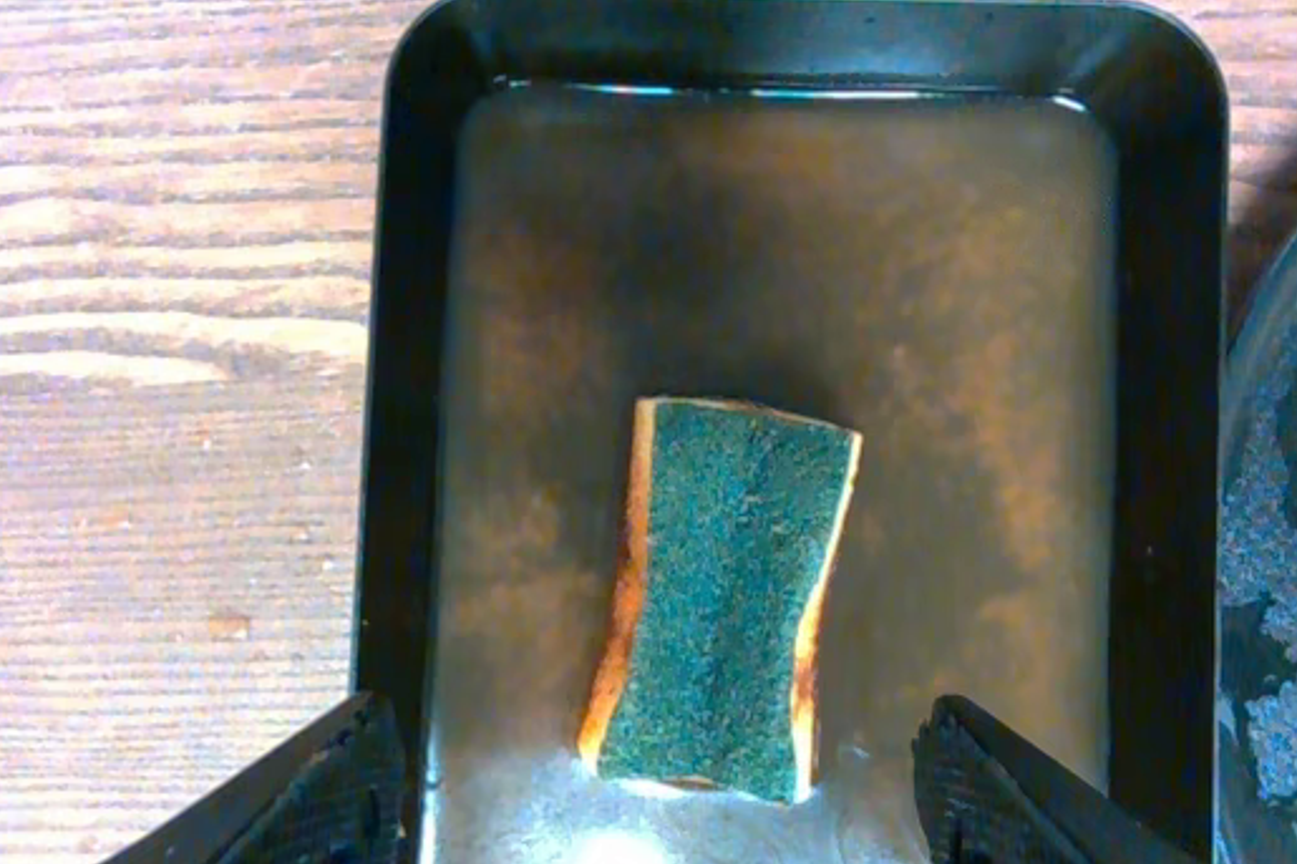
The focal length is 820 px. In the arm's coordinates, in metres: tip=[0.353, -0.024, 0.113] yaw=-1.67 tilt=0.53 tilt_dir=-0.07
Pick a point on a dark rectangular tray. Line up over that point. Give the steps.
Dark rectangular tray: at (1096, 54)
Spot straight below the gripper: (662, 626)
Error right in the picture ≈ 0.102 m
Error up in the picture ≈ 0.135 m
Picture right, in the arm's axes = (cos(yaw), sin(yaw)) = (cos(-1.67), sin(-1.67)) = (-0.099, -0.995)
Picture up, in the arm's axes = (-sin(yaw), cos(yaw)) = (0.995, -0.099)
Move = error right * picture right + error up * picture up = 0.102 * (-0.099, -0.995) + 0.135 * (0.995, -0.099) = (0.124, -0.115) m
Target = tip + move = (0.353, -0.024) + (0.124, -0.115) = (0.477, -0.139) m
Length of the move = sqrt(0.124^2 + (-0.115)^2) = 0.169 m
Lined up to begin with (within 0.02 m)? 0.169 >= 0.02, so no
